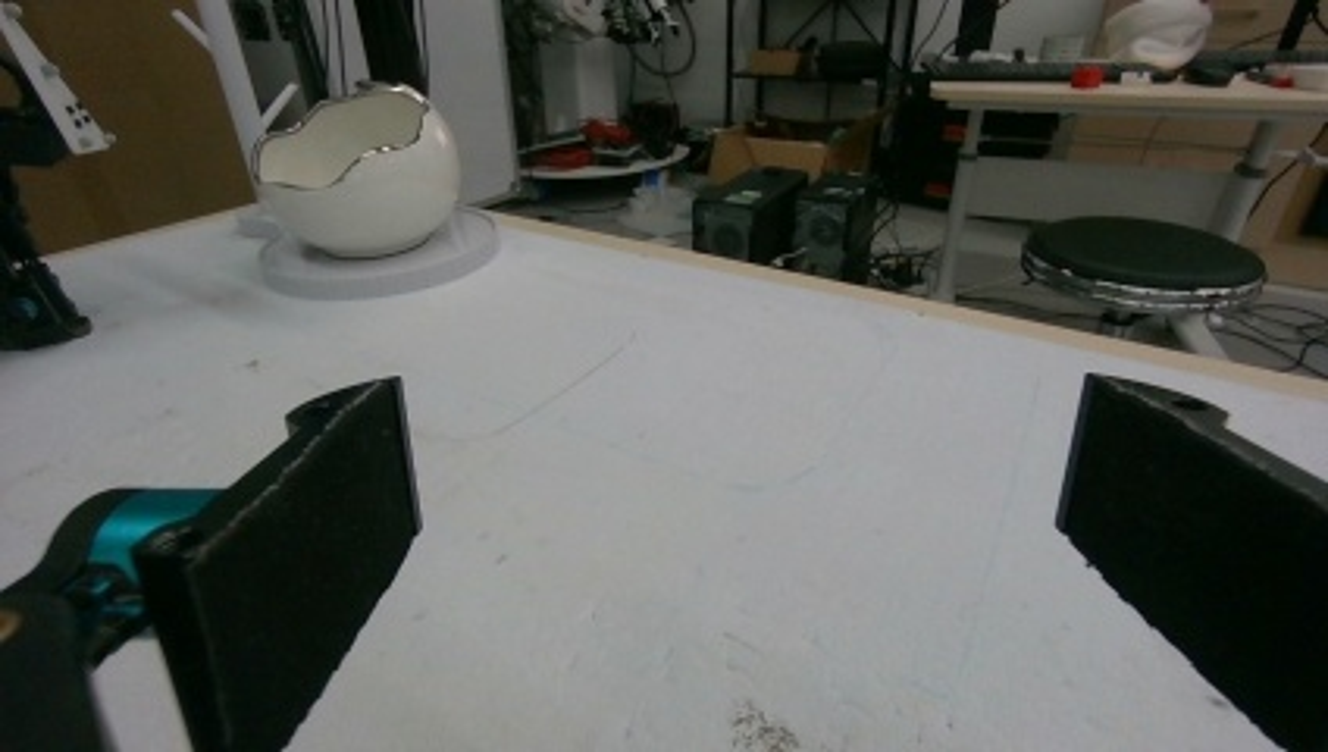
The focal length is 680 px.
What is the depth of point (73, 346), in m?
0.393
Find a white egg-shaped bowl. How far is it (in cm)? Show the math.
Pixel: (355, 170)
Edges: (275, 221), (448, 134)
Size in pixels = sqrt((448 - 275)^2 + (221 - 134)^2) = 194 px
Physical size ≈ 12.7 cm
Depth = focal length * physical size / size in pixels = 680 * 12.7 / 194 = 44.5 cm
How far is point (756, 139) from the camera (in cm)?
261.9
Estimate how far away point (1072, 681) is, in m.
0.192
